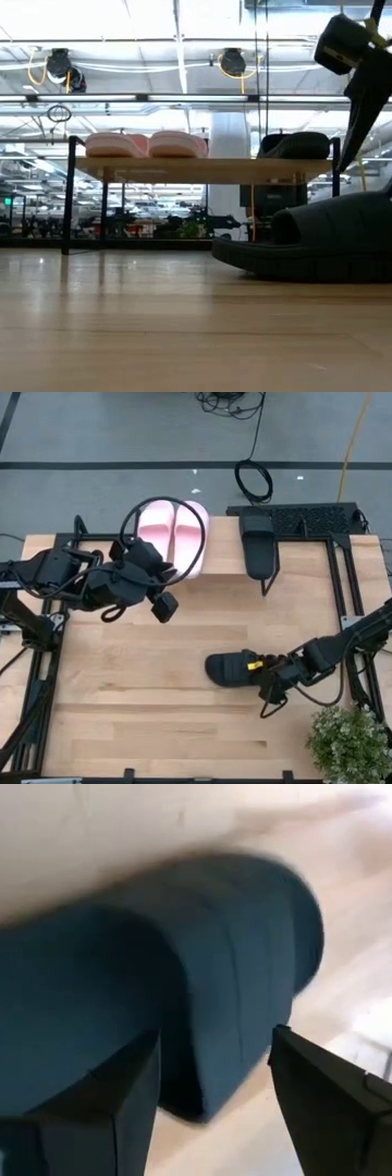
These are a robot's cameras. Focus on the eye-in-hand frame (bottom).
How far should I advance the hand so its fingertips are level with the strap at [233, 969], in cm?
3 cm.
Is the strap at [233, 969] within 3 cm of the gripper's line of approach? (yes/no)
Yes.
